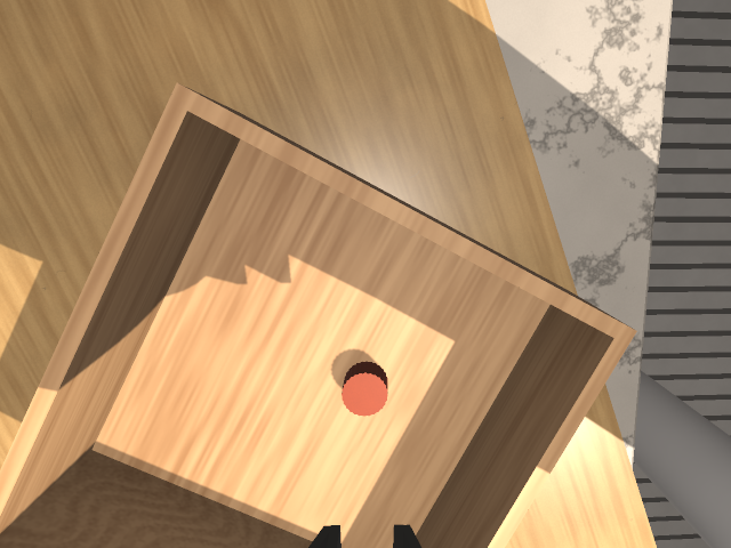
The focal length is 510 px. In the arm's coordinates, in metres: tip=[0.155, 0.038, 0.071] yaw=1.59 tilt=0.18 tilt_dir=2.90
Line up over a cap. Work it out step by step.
Cap: at (364, 388)
Spot straight below the gripper: (374, 388)
Error right in the image ~ -0.004 m
Error up in the image ~ 0.001 m
Image right, in the arm's axes = (cos(yaw), sin(yaw)) = (cos(1.59), sin(1.59)) = (-0.019, 1.000)
Image up, in the arm's axes = (-sin(yaw), cos(yaw)) = (-1.000, -0.019)
Move = error right * image right + error up * image up = -0.004 * (-0.019, 1.000) + 0.001 * (-1.000, -0.019) = (-0.001, -0.004) m
Target = tip + move = (0.155, 0.038) + (-0.001, -0.004) = (0.154, 0.034) m
Distance to move = sqrt((-0.001)**2 + (-0.004)**2) = 0.004 m
Already lined up (within 0.02 m)? 0.004 < 0.02, so yes
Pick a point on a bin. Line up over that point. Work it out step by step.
Bin: at (264, 352)
Spot straight below the gripper: (374, 388)
Error right in the image ~ -0.052 m
Error up in the image ~ 0.013 m
Image right, in the arm's axes = (cos(yaw), sin(yaw)) = (cos(1.59), sin(1.59)) = (-0.019, 1.000)
Image up, in the arm's axes = (-sin(yaw), cos(yaw)) = (-1.000, -0.019)
Move = error right * image right + error up * image up = -0.052 * (-0.019, 1.000) + 0.013 * (-1.000, -0.019) = (-0.012, -0.052) m
Target = tip + move = (0.155, 0.038) + (-0.012, -0.052) = (0.143, -0.014) m
Distance to move = sqrt((-0.012)**2 + (-0.052)**2) = 0.053 m
Already lined up (within 0.02 m)? 0.053 >= 0.02, so no
